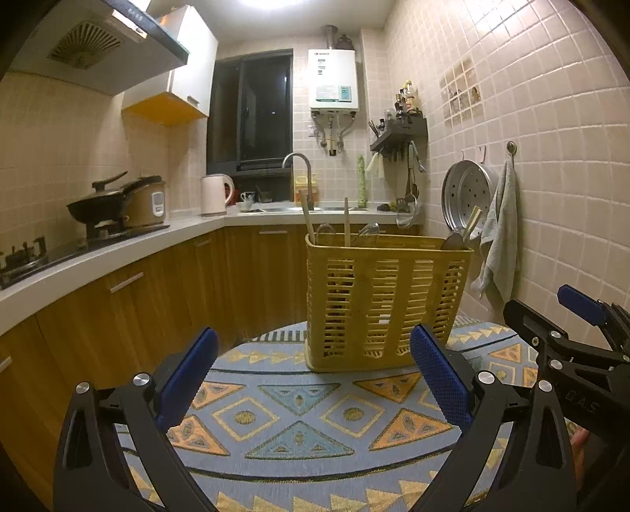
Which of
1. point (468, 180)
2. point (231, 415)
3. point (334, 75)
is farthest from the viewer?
point (334, 75)

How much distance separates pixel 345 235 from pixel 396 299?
99 mm

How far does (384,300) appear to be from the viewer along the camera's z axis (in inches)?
9.42

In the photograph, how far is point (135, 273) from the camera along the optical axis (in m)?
0.545

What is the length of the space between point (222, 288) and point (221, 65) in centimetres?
190.2

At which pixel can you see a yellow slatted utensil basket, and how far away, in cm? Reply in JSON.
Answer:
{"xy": [386, 303], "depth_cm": 24.0}

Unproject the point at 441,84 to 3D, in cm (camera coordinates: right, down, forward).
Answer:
(55.5, -77.8, 74.5)

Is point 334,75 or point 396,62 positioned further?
point 334,75

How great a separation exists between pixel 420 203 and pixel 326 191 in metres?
0.789

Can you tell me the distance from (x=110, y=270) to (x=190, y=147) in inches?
53.41

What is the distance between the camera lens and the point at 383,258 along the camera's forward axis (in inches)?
8.86

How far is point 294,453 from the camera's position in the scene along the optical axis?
15.5cm

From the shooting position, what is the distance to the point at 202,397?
8.07 inches

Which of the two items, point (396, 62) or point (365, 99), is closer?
point (396, 62)

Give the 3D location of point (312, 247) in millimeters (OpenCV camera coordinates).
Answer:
(-2, -13, 223)

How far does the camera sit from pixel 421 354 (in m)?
0.091

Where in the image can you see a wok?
[99,205]

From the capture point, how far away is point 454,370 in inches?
2.62

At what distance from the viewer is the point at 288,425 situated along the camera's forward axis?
0.604ft
